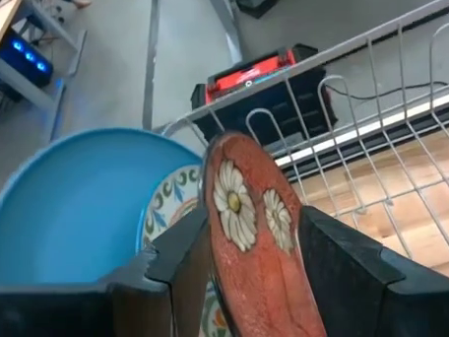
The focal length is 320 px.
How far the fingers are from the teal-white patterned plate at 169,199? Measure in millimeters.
148 millimeters
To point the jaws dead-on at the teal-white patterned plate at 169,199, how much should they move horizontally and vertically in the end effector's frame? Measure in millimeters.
left 54 millimeters, then down 56 millimeters
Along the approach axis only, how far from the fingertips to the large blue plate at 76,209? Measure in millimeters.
92 millimeters
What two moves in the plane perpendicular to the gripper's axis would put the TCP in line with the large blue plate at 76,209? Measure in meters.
left 0.111 meters, then down 0.047 meters
